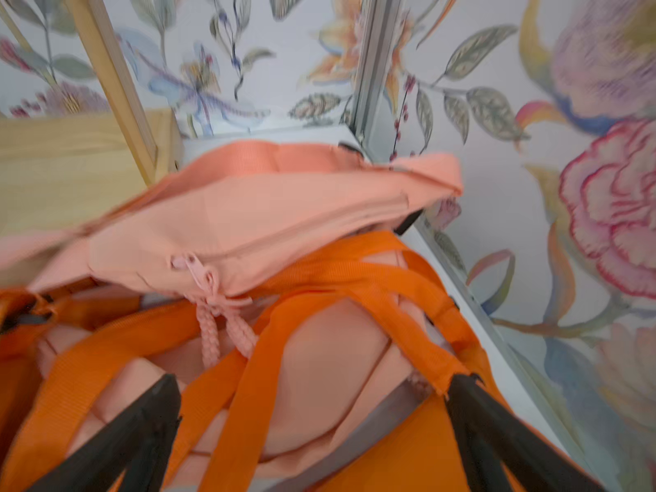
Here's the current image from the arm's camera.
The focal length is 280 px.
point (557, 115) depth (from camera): 25 centimeters
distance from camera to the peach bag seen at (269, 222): 25 centimeters
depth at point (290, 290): 24 centimeters
